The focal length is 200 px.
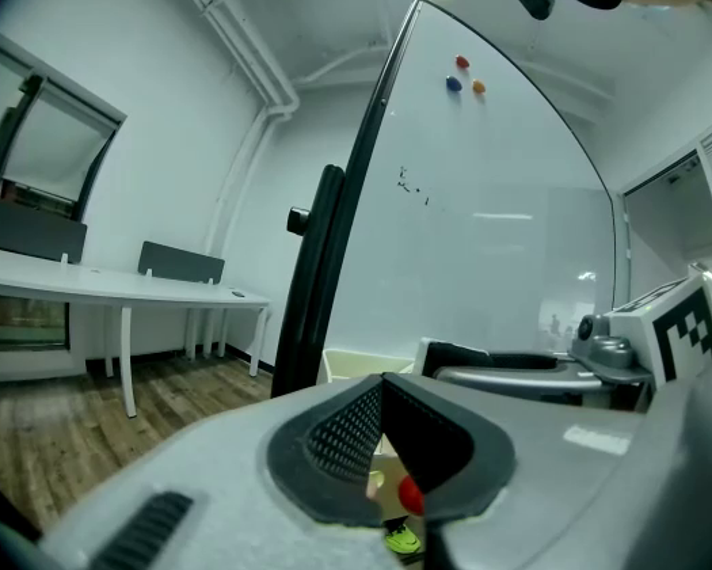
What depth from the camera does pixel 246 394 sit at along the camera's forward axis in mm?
1549

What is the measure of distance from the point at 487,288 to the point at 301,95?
3.02 metres

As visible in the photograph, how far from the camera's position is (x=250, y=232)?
1996 mm

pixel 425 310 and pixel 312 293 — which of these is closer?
pixel 312 293

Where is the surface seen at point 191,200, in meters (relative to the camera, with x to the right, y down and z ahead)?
(-1.491, -0.739, 1.514)

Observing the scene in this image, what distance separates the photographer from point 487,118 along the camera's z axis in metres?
0.24

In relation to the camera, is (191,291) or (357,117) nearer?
(191,291)

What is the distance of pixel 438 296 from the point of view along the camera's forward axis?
0.22m

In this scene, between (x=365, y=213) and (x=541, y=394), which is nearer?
(x=541, y=394)

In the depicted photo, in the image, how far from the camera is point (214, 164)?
1.58 meters

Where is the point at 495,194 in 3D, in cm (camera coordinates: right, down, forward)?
(20.0, -13.0, 24.0)

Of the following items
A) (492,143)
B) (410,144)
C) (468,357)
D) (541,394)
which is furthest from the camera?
(492,143)

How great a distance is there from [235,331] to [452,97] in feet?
8.13

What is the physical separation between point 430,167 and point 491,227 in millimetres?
118

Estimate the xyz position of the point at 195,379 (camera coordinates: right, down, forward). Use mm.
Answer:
(-1370, 806, 1452)

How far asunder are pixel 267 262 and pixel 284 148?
1.27 metres

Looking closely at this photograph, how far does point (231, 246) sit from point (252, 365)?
1.26 meters

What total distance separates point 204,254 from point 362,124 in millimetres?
2172

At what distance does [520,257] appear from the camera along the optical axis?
258 mm

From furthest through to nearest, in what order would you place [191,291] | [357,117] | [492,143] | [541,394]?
1. [357,117]
2. [191,291]
3. [492,143]
4. [541,394]

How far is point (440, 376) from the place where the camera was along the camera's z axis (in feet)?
0.39

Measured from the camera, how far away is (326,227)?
0.18 metres

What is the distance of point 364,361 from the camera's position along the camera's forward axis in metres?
0.20
